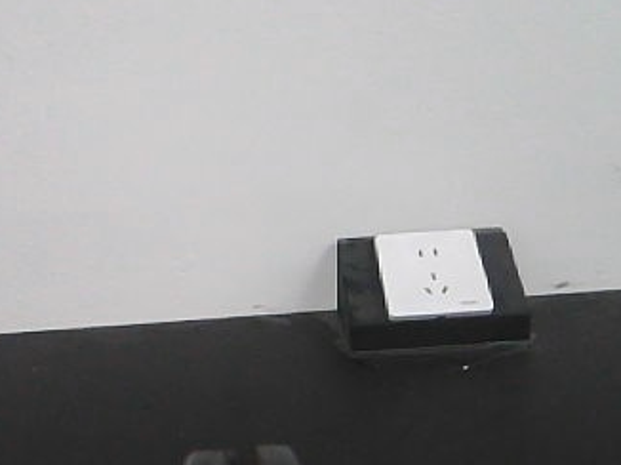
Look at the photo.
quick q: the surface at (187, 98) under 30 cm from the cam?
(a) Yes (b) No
b
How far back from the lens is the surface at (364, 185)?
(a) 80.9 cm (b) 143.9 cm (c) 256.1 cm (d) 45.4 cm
a
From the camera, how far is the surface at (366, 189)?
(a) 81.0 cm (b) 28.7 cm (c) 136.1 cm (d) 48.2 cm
a
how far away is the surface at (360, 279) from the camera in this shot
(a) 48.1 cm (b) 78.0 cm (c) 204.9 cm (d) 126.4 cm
b
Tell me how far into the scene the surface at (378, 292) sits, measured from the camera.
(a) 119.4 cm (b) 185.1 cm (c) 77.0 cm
c
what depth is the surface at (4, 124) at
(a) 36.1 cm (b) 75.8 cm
b
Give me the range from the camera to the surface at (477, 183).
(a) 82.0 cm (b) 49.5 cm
a
